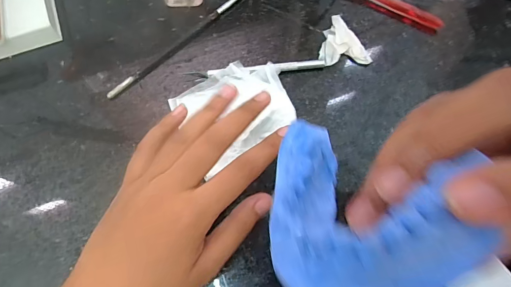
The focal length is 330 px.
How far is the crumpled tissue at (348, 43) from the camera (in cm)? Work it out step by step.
Opposite edges: (318, 59), (372, 59)
Real span ≈ 5.6 cm
Apparent span = 372 − 318 = 54 px
Distance from the camera = focal length × real span ÷ apparent span = 330 × 5.6 ÷ 54 = 34.2 cm
